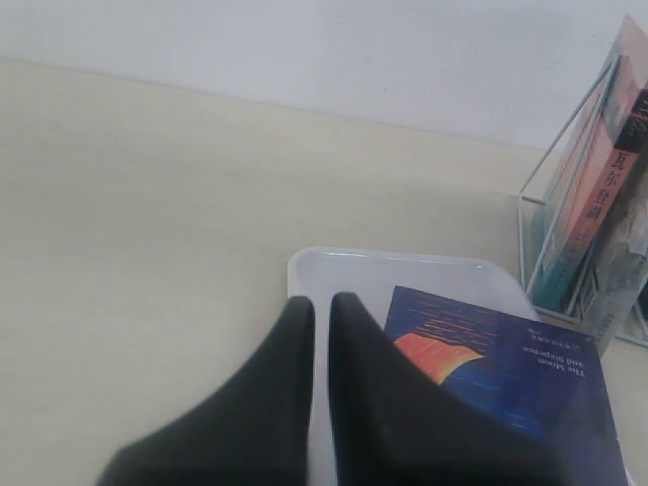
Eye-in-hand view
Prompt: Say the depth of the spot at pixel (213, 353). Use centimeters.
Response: 32.6

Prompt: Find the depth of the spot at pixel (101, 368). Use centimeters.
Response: 30.5

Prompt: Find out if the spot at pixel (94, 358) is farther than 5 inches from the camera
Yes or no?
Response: Yes.

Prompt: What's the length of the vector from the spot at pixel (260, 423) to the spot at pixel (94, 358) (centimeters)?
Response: 28.5

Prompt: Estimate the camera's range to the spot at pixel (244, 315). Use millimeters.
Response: 357

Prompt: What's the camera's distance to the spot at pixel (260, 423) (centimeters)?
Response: 6.4

